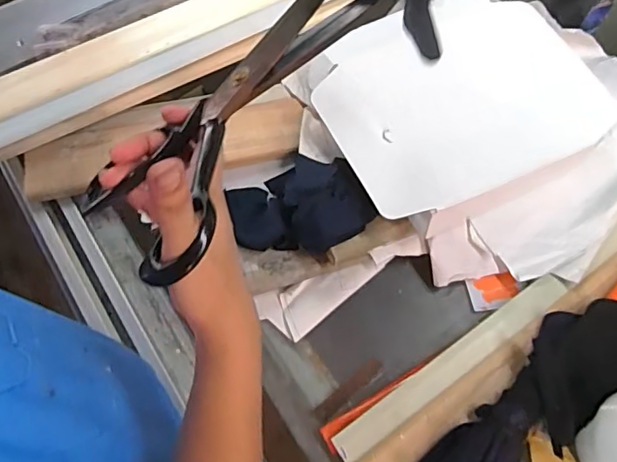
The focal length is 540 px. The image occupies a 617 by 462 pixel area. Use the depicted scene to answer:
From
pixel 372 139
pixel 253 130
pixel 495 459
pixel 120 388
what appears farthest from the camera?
pixel 253 130

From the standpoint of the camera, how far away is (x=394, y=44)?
66.4 centimetres

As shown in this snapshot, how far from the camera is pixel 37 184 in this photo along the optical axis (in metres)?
0.671

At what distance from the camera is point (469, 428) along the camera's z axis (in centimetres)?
58.5

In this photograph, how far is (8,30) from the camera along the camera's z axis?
0.728m

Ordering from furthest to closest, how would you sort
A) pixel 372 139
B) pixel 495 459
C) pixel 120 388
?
pixel 372 139
pixel 495 459
pixel 120 388

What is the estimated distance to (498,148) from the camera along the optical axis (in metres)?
0.612

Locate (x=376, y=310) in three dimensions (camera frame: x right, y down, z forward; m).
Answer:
(0.083, 0.093, 0.675)

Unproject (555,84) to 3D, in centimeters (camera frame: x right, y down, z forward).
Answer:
(30.7, -18.3, 64.7)

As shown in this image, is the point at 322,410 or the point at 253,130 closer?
the point at 322,410

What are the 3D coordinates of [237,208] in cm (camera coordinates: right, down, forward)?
(-8.5, -3.0, 66.0)

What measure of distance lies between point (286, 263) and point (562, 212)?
341mm

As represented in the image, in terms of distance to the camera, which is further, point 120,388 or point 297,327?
point 297,327

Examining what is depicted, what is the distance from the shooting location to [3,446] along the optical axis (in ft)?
0.985

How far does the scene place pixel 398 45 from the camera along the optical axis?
0.661 metres

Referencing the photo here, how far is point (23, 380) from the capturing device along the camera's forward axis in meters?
0.336

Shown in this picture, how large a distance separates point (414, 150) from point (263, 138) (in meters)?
0.204

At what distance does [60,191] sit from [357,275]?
383 mm

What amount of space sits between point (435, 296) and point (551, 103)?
27.5 cm

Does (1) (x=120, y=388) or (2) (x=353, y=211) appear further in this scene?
(2) (x=353, y=211)

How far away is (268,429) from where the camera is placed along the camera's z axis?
3.845 feet

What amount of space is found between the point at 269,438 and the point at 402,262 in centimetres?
64.3

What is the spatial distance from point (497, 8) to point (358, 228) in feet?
1.172
